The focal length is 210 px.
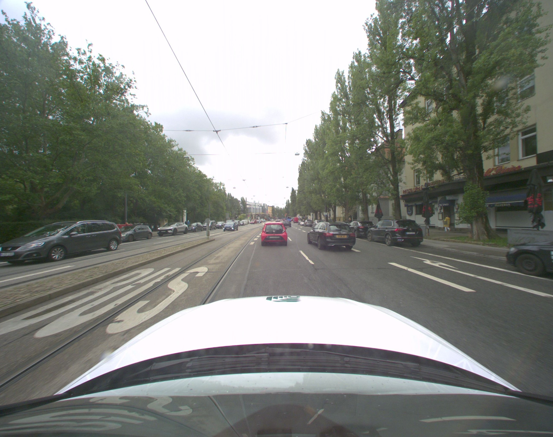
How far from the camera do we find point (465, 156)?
41.3 ft

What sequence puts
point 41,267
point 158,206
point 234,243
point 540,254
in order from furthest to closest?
1. point 158,206
2. point 234,243
3. point 41,267
4. point 540,254

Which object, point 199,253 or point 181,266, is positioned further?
point 199,253

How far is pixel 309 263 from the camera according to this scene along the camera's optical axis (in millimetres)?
7462

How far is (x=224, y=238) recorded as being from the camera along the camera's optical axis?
1830cm

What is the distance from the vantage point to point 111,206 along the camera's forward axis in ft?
113

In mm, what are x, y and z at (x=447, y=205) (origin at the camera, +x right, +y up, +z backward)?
(16459, 1182, -20364)

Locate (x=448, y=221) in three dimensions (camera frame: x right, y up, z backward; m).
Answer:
(16.27, -0.37, -20.06)

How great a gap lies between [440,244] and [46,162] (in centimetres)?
2794

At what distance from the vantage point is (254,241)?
593 inches

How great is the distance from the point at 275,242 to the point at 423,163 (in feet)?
40.0

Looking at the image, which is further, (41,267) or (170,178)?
(170,178)

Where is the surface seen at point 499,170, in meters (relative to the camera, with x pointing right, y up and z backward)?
(17.23, 3.66, -16.25)

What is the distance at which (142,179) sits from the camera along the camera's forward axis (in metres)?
35.1

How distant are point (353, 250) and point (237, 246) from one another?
663 cm

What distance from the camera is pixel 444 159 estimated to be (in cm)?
1531

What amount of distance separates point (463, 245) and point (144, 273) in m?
15.2

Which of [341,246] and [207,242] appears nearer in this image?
[341,246]

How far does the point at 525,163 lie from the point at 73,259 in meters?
28.6

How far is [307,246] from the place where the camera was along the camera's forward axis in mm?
12123

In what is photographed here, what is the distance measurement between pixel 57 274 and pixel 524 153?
1234 inches

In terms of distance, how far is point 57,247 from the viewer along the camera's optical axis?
880 cm

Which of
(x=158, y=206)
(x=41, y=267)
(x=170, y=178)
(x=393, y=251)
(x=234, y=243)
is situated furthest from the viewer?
(x=170, y=178)
